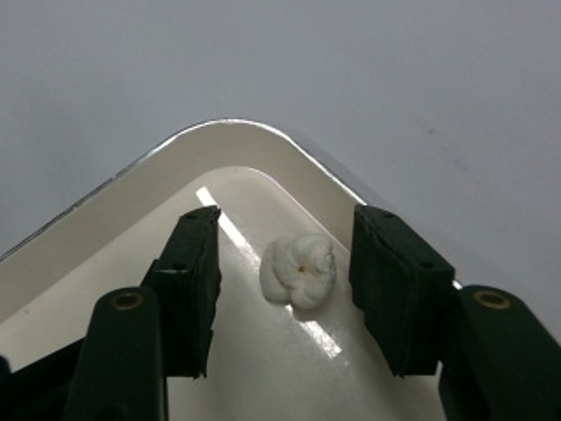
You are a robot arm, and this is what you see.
- In this picture, how far from the camera is pixel (412, 107)?
A: 7.8cm B: 14.7cm C: 27.7cm D: 52.1cm
- B: 14.7cm
- Please report the distance between the lens and pixel (153, 164).
A: 19.4cm B: 30.2cm C: 12.5cm
- C: 12.5cm
- How much farther from the camera is pixel (326, 18) than pixel (489, 311)?
A: 30.0cm B: 6.6cm C: 10.9cm D: 18.1cm
- C: 10.9cm
- From the camera's point of view, is pixel (11, 155) or pixel (69, 46) farther away?
A: pixel (11, 155) B: pixel (69, 46)
- B: pixel (69, 46)
- Give me the direct distance from pixel (69, 46) to pixel (11, 155).
A: 6.5cm B: 3.1cm C: 13.8cm D: 1.4cm
- A: 6.5cm
- What is the depth value of pixel (554, 330)?
A: 47.5cm B: 22.8cm C: 10.9cm
- C: 10.9cm
- how far is it pixel (153, 164) to pixel (554, 330)
A: 23.9cm B: 6.9cm C: 12.8cm
- C: 12.8cm
